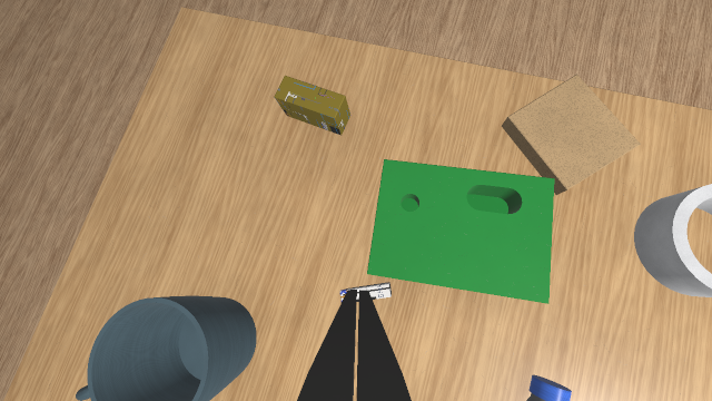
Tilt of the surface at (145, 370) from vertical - 3°
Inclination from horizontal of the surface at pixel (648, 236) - 90°
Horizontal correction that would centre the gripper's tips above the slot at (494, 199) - 12.4 centimetres
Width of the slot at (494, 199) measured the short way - 2.3 centimetres
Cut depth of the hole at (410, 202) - 1.8 centimetres
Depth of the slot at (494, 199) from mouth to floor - 3.5 centimetres
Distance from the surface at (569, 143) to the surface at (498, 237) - 14.2 centimetres
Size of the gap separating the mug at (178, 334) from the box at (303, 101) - 21.1 centimetres
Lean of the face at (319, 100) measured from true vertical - 90°
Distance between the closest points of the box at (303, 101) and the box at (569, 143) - 16.9 centimetres
